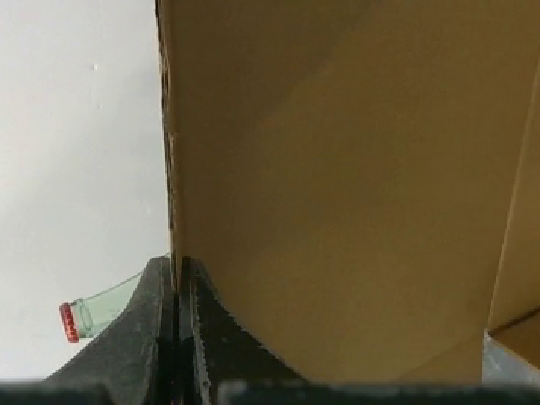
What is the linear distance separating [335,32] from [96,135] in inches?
16.04

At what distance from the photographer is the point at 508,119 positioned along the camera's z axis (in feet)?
0.906

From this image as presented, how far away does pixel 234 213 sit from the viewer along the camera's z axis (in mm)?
186

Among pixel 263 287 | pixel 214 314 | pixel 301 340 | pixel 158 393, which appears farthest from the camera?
pixel 301 340

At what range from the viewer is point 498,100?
10.44 inches

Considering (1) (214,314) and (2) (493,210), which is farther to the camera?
(2) (493,210)

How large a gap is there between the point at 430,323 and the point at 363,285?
0.064m

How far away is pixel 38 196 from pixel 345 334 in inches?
16.51

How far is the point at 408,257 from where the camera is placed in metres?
0.264

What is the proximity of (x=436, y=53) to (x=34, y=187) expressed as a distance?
44.3cm

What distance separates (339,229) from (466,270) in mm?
103

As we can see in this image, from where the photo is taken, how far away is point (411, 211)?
0.833ft

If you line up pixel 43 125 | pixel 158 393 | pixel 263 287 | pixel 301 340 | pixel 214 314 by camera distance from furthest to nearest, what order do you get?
pixel 43 125
pixel 301 340
pixel 263 287
pixel 214 314
pixel 158 393

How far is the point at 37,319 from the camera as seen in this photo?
27.35 inches

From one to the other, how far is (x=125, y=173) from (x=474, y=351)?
15.32 inches

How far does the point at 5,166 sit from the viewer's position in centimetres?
52.8

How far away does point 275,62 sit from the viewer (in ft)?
0.593

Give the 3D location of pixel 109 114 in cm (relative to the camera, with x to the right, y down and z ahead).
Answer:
(-15.1, -8.3, 54.7)

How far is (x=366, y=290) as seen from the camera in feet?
0.818

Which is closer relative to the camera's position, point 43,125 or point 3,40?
point 3,40

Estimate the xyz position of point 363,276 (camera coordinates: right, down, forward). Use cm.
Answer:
(3.7, 3.0, 24.6)

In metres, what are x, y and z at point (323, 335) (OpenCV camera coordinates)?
(0.020, 0.052, 0.238)

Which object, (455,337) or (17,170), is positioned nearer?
(455,337)
